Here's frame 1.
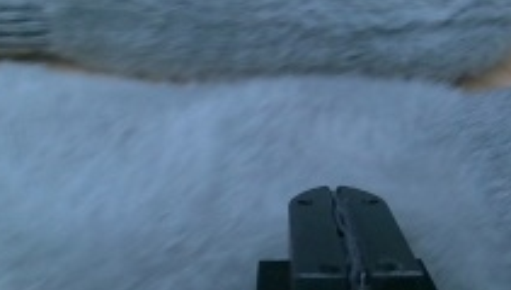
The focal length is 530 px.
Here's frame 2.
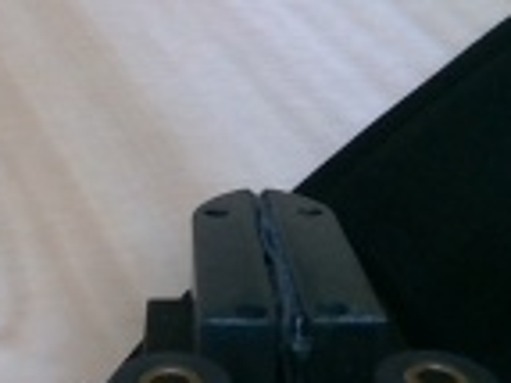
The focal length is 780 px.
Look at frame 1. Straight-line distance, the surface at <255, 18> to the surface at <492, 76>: 8.3 centimetres.
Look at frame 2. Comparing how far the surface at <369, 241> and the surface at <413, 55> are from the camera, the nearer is the surface at <369, 241>.
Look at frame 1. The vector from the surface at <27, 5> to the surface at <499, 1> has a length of 14.6 centimetres.
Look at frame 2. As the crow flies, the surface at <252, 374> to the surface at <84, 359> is 4.5 centimetres.
